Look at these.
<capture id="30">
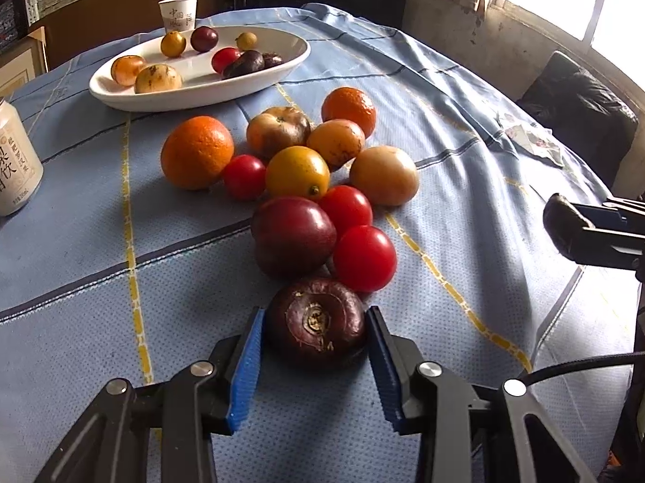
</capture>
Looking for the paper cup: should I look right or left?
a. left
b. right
a
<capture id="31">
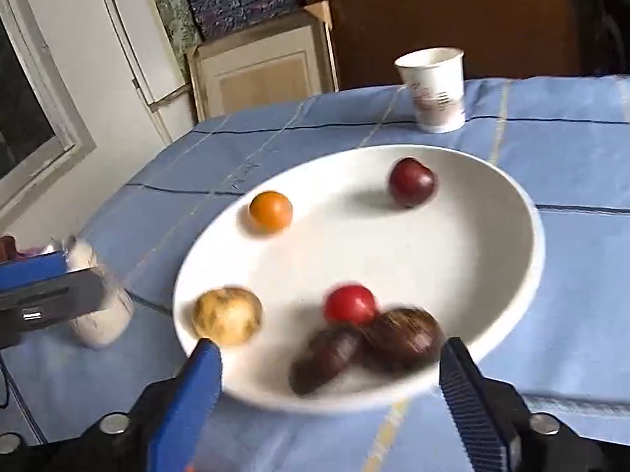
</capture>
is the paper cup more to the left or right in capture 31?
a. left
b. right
b
